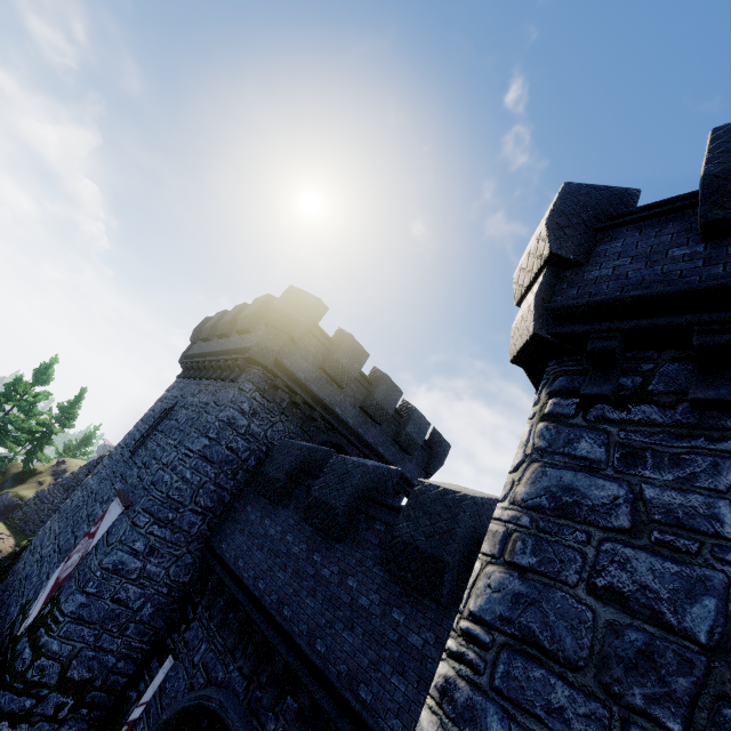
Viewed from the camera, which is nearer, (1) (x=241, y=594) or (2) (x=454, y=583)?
(2) (x=454, y=583)

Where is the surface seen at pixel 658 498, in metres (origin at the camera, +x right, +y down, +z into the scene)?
(2.74, 1.25, 3.42)

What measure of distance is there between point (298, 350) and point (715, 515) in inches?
469

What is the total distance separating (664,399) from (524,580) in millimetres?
2454

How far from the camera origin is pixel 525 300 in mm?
6070

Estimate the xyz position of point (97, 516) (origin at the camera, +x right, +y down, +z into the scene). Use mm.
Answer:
(-9366, 5292, 12781)

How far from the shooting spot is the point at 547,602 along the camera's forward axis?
3.41m

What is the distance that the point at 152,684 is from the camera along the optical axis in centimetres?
954

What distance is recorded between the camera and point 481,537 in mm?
6488

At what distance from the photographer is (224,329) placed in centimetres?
1675

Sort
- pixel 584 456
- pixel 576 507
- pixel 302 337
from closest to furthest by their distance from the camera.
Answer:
pixel 576 507 → pixel 584 456 → pixel 302 337

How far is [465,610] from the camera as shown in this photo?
12.7ft

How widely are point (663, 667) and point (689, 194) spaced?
5.71 m

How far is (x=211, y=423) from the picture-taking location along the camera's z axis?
40.1ft

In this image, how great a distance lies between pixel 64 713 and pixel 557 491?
13704 mm

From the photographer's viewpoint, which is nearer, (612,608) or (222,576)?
(612,608)

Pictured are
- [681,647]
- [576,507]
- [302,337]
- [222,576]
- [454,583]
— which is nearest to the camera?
[681,647]

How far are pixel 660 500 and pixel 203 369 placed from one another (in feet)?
57.5

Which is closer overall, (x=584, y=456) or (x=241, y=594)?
(x=584, y=456)

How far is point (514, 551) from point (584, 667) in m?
1.04

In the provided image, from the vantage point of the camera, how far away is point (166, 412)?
16.1 metres

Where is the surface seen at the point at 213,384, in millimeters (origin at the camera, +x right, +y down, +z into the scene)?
(-6238, 771, 14953)

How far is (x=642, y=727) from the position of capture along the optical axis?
260 centimetres
